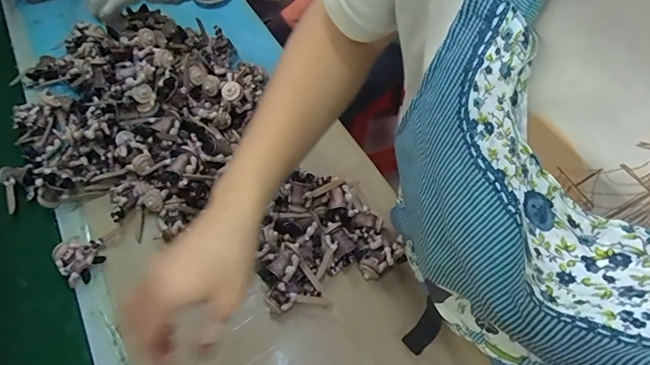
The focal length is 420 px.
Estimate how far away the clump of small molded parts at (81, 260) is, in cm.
53.7
